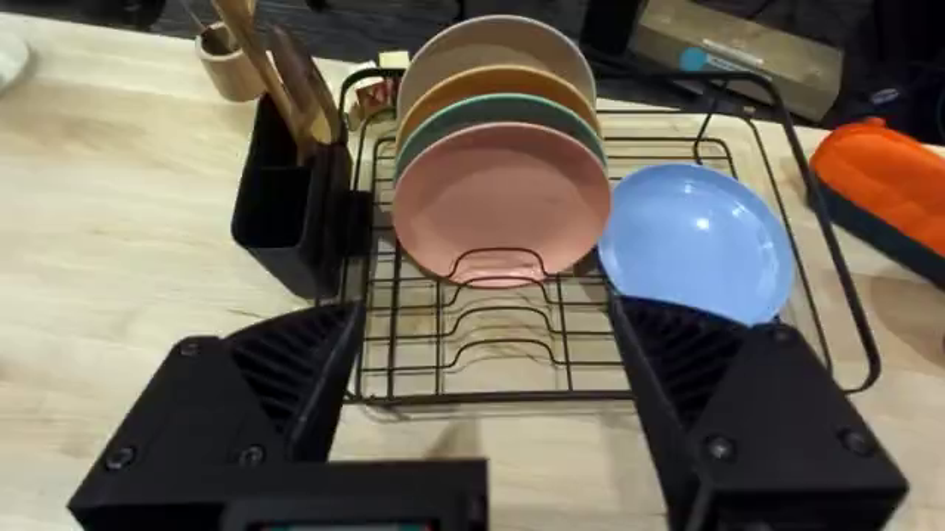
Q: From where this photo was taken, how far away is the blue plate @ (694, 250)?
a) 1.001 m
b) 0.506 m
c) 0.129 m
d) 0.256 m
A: b
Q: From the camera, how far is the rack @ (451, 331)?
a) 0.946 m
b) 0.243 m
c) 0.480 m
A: c
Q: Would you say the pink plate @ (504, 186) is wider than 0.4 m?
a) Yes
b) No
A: b
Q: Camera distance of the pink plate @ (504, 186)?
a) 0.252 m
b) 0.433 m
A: b
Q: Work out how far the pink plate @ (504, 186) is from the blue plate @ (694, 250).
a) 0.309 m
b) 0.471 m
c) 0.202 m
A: c
